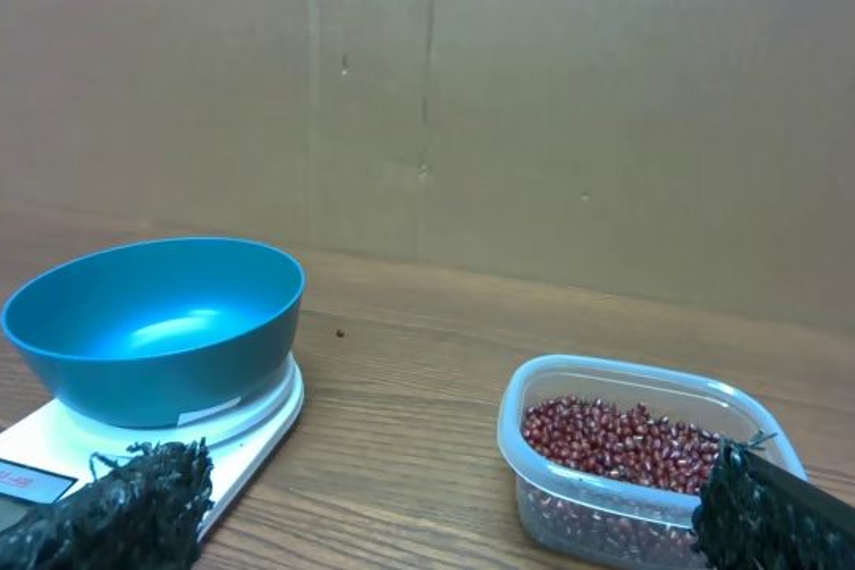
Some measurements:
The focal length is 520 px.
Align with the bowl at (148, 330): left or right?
left
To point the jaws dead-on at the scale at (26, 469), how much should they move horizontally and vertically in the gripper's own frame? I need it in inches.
9.7 to the left and 5.7 down
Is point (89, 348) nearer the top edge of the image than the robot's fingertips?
yes
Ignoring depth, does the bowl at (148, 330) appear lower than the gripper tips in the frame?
no
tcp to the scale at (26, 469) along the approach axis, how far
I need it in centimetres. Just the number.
14.4
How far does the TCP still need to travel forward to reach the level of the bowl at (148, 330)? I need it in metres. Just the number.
0.253
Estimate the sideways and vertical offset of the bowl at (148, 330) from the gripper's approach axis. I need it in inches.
9.2 to the left and 4.6 down
